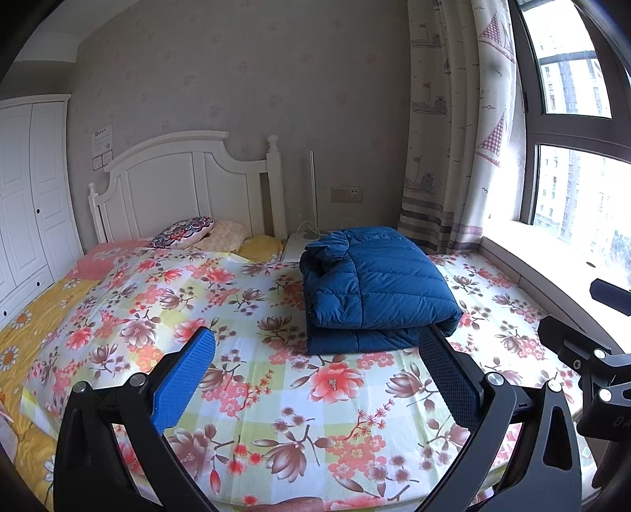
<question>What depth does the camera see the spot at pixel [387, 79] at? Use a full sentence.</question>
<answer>Judging by eye, the spot at pixel [387, 79] is 103.5 centimetres from the camera.</answer>
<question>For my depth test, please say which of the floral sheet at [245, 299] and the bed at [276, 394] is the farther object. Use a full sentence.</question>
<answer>Between the floral sheet at [245, 299] and the bed at [276, 394], the greater distance from the camera belongs to the floral sheet.</answer>
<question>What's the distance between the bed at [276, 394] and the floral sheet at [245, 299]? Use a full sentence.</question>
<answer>The direct distance between the bed at [276, 394] and the floral sheet at [245, 299] works out to 26.4 centimetres.</answer>
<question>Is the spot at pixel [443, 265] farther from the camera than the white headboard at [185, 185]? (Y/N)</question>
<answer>N</answer>
